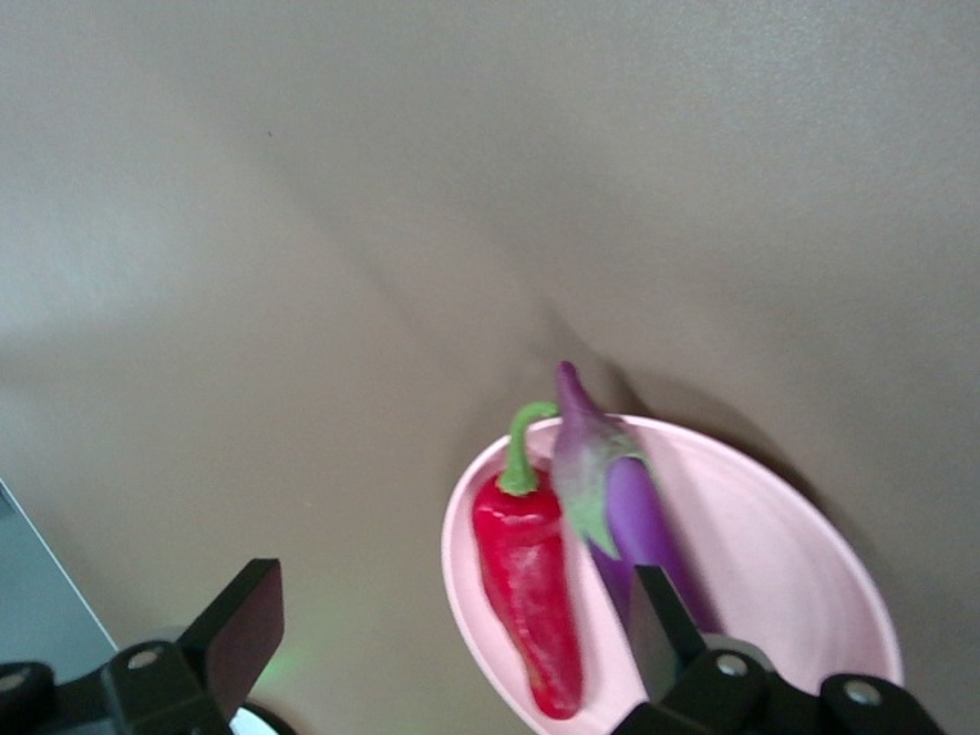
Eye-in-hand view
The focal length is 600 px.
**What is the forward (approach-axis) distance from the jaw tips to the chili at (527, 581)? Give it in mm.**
106

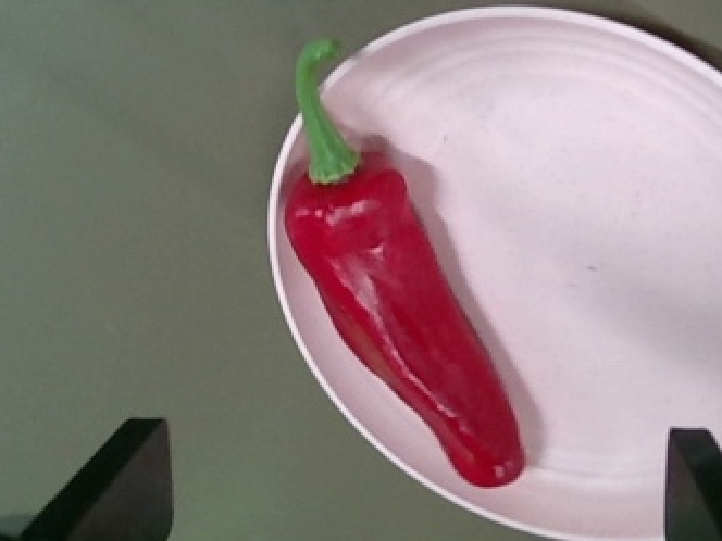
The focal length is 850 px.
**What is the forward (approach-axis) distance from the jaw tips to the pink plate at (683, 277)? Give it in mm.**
110

